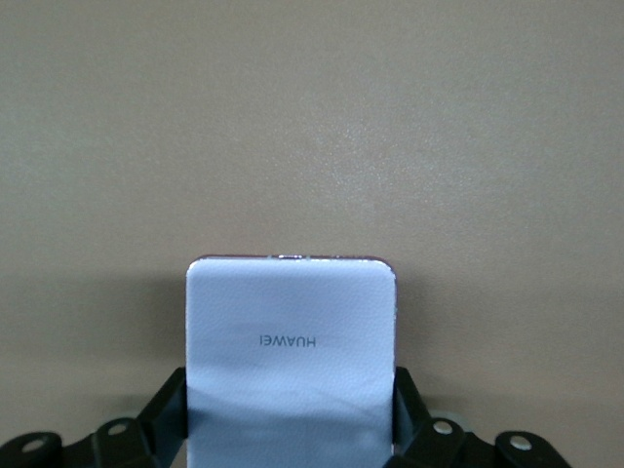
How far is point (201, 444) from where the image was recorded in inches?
5.02

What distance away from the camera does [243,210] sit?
0.146 meters

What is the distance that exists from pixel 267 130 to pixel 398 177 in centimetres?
5.4

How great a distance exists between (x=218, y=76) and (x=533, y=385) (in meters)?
0.170

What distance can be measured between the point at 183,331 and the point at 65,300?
0.160ft

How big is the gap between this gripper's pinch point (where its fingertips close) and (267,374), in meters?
0.041

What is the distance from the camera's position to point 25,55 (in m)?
0.147

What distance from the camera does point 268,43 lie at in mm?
146

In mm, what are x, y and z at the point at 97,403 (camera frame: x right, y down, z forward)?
(-86, 65, 148)

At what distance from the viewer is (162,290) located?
147mm

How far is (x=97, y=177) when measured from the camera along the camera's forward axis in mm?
147

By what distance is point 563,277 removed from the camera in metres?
0.143

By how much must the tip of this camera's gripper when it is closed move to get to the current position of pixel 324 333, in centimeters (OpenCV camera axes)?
(1.3, -3.0, -3.8)

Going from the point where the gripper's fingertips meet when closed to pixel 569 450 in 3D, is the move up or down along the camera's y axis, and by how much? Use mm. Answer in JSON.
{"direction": "down", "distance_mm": 19}

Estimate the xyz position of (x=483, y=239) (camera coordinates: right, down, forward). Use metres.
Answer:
(0.064, 0.000, 0.144)

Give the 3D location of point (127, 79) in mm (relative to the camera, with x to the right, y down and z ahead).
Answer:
(-74, -62, 147)

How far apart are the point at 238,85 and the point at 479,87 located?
0.093 m

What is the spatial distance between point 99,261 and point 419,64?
146 millimetres

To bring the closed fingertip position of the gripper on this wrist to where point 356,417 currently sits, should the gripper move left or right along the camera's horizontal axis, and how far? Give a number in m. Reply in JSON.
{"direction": "right", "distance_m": 0.024}

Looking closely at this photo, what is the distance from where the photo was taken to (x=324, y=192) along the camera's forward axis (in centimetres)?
14.6

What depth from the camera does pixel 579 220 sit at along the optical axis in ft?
0.469

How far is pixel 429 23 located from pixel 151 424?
0.561 ft
